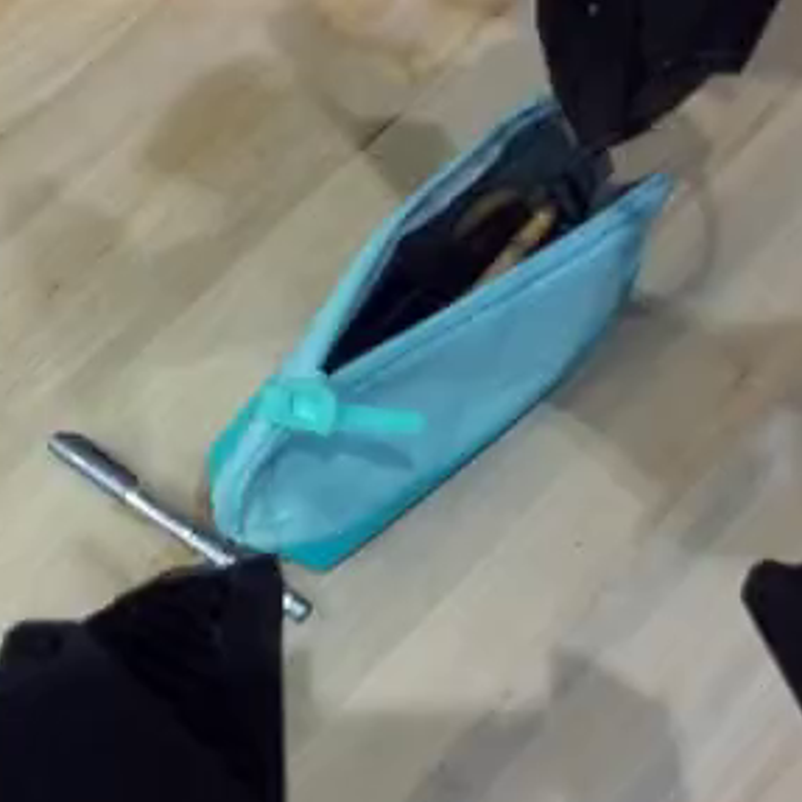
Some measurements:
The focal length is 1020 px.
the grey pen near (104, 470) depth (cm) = 45
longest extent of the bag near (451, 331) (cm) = 23
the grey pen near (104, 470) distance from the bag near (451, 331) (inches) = 7
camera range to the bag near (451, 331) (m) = 0.37
